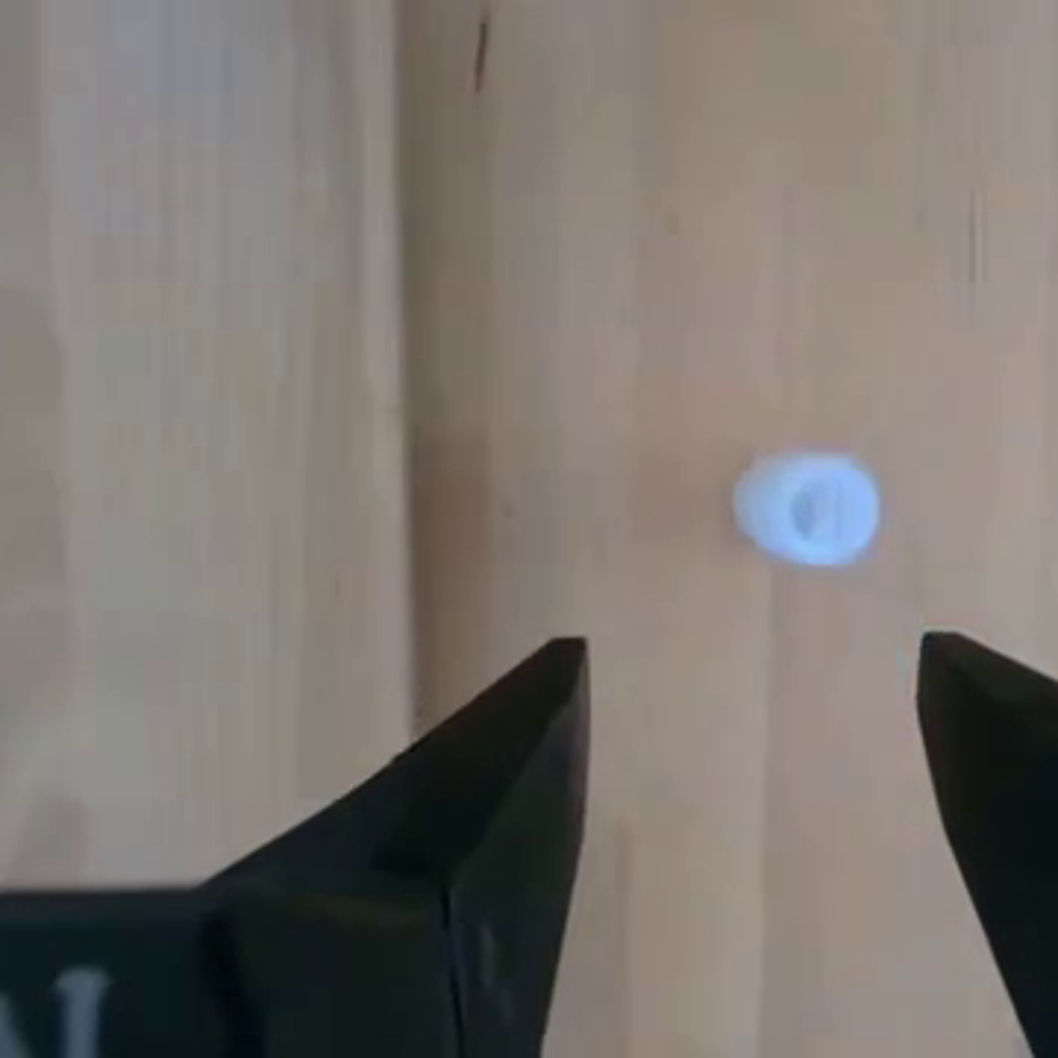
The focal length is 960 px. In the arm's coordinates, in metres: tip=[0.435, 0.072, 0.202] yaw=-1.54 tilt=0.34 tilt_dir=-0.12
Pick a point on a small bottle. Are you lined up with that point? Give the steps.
Small bottle: pixel (809, 504)
Spot straight below the gripper: (656, 572)
Gap right in the image ≈ 0.039 m
Gap up in the image ≈ 0.023 m
Image right, in the arm's axes = (cos(yaw), sin(yaw)) = (cos(-1.54), sin(-1.54)) = (0.031, -1.000)
Image up, in the arm's axes = (-sin(yaw), cos(yaw)) = (1.000, 0.031)
Move = gap right * image right + gap up * image up = 0.039 * (0.031, -1.000) + 0.023 * (1.000, 0.031) = (0.024, -0.038) m
Target = tip + move = (0.435, 0.072) + (0.024, -0.038) = (0.459, 0.034) m
Length of the move = sqrt(0.024^2 + (-0.038)^2) = 0.045 m
Lined up (within 0.02 m)? 0.045 >= 0.02, so no
